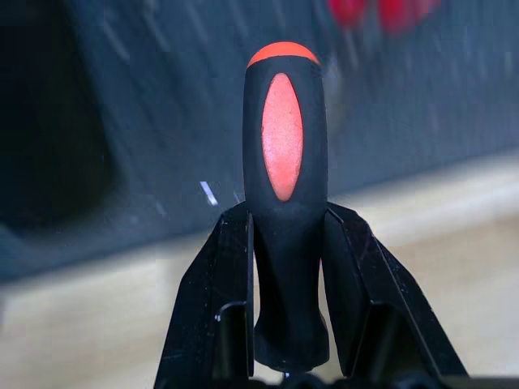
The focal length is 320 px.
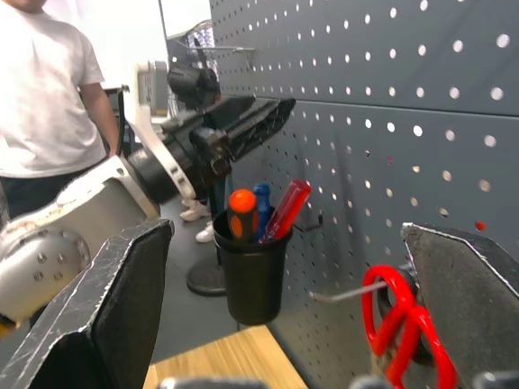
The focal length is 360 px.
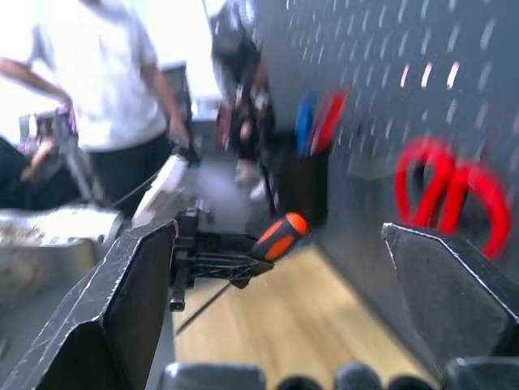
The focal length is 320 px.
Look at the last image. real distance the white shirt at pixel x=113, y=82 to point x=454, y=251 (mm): 1348
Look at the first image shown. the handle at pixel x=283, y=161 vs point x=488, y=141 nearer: handle at pixel x=283, y=161
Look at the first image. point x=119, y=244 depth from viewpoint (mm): 335
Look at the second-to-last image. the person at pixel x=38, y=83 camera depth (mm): 1088
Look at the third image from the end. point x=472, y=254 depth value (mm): 292
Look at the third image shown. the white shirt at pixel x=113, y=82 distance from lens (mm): 1205
